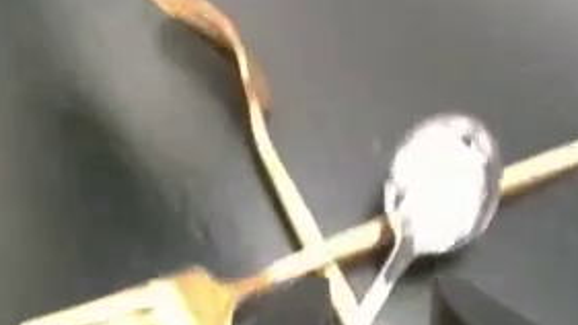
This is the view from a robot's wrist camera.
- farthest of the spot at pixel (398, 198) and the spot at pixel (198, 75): the spot at pixel (198, 75)
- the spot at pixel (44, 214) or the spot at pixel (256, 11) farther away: the spot at pixel (256, 11)
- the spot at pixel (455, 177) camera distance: 21 cm
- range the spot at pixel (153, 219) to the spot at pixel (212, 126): 4 cm
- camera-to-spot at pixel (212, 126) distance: 23 cm
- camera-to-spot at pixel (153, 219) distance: 21 cm
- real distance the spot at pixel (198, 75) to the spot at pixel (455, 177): 10 cm
